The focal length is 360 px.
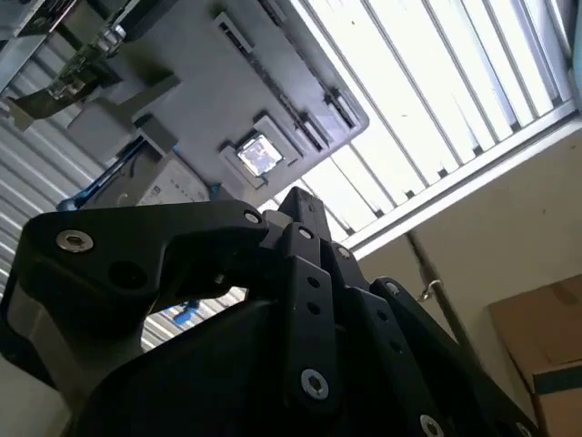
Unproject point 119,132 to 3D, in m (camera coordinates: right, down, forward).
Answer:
(-0.101, -0.051, 0.212)

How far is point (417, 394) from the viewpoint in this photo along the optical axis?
0.226 feet

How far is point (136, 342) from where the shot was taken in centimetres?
7.2

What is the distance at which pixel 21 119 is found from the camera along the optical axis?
22.6 centimetres

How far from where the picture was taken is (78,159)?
14.71 inches

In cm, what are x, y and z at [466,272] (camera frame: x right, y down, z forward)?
(72.5, 22.5, 146.8)

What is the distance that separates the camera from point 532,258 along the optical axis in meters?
1.43

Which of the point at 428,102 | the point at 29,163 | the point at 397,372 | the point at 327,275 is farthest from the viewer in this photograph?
the point at 29,163

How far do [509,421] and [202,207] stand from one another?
3.59 inches

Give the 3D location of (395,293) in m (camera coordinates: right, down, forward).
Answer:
(0.033, 0.024, 0.111)

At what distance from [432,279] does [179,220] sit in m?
0.55

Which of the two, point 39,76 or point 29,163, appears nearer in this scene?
point 39,76

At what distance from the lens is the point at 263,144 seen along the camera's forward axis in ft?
1.13

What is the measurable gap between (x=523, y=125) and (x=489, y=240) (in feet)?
3.86

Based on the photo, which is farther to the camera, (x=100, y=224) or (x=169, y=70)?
(x=169, y=70)

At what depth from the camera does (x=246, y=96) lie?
13.05 inches

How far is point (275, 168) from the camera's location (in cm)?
36.5

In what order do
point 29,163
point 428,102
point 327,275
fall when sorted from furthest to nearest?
1. point 29,163
2. point 428,102
3. point 327,275

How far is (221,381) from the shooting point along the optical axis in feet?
0.21

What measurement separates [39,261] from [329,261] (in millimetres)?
79

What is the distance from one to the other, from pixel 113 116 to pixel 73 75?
0.322 ft

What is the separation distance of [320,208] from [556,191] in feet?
4.81

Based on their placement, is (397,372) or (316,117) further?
(316,117)
